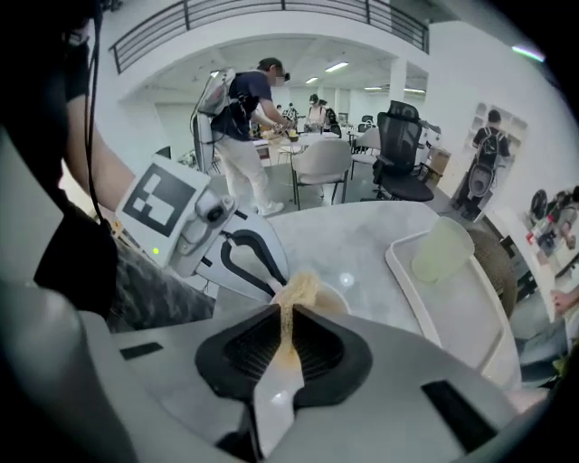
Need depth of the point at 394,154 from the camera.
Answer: That's 100.3 cm.
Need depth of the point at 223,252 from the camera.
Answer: That's 14.3 cm.
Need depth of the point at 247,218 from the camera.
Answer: That's 15.6 cm.
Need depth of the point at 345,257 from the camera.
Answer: That's 26.1 cm.
